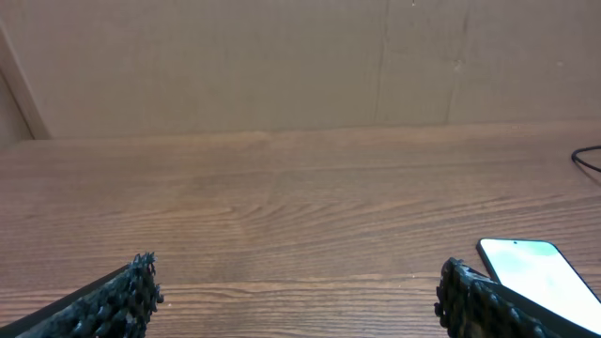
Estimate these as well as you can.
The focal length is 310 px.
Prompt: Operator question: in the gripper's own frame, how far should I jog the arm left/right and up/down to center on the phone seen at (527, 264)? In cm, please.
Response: Shift 22.1 cm to the right and 14.0 cm down.

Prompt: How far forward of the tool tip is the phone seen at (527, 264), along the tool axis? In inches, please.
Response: 6.0 in along the approach axis.

